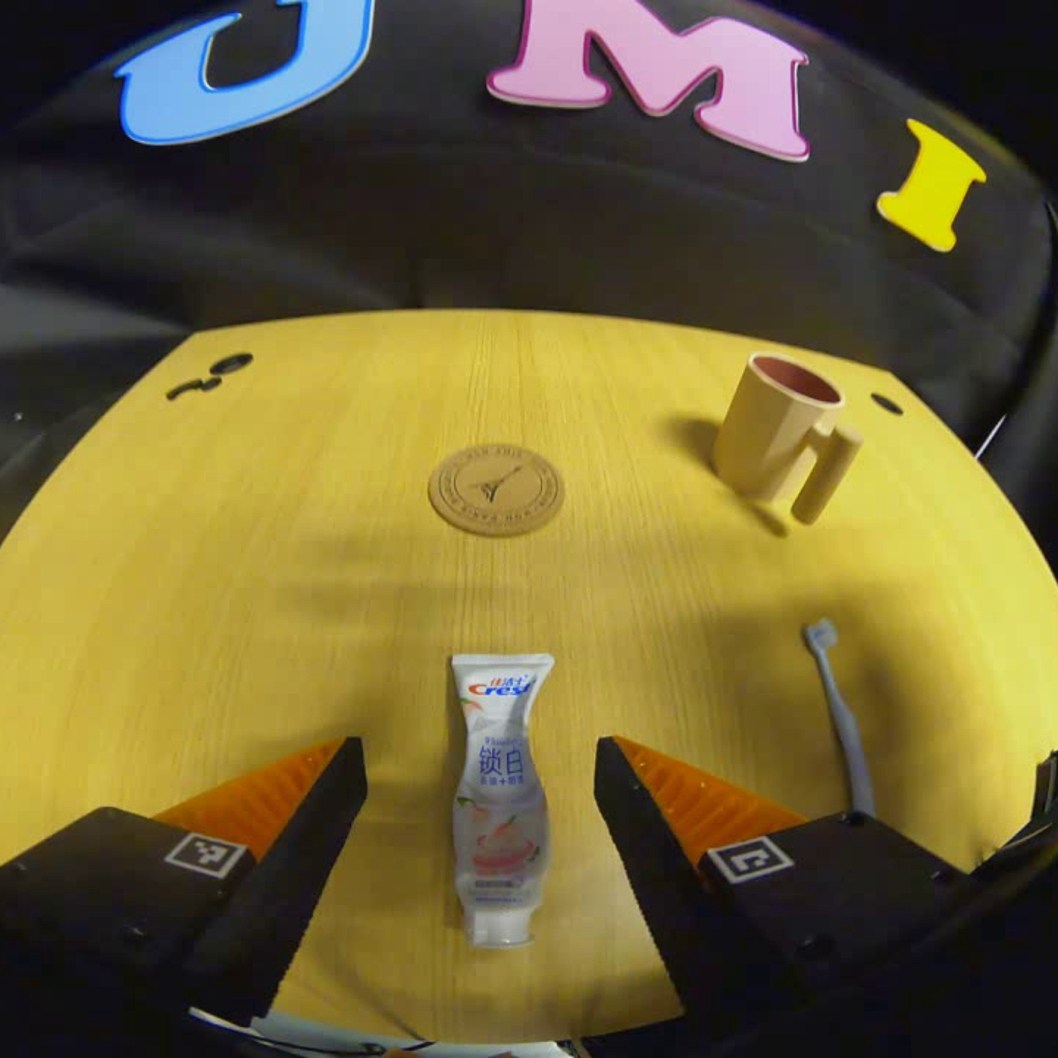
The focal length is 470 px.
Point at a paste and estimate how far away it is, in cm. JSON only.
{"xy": [500, 801], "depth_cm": 15.7}
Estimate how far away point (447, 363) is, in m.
0.45
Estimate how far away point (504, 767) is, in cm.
16.8
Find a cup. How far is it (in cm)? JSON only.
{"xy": [775, 434], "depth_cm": 26.9}
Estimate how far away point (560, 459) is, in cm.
34.4
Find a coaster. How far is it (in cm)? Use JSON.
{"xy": [497, 490], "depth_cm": 31.6}
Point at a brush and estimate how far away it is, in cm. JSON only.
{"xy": [838, 706], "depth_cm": 19.8}
